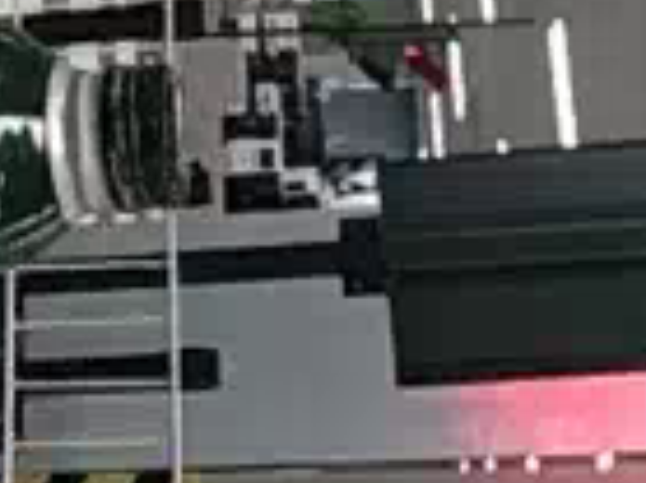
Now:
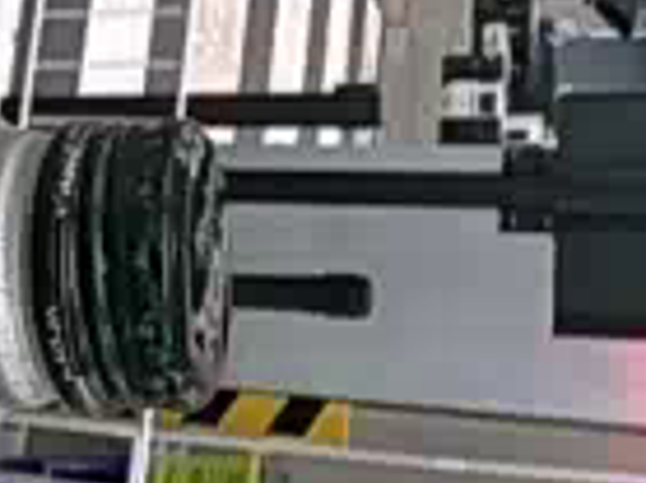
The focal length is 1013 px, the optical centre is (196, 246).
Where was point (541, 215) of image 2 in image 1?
[380, 279]
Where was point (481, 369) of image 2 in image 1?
[321, 423]
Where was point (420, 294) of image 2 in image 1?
[269, 361]
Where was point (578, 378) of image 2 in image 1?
[423, 424]
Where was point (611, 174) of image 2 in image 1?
[435, 234]
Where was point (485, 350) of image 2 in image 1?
[323, 405]
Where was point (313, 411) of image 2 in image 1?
out of view
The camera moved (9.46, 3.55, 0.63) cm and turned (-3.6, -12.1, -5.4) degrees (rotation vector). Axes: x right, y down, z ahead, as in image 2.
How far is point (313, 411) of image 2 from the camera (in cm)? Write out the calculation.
Match in image 1: out of view, so can't triangulate
Depth by eye ~ 206.5 cm
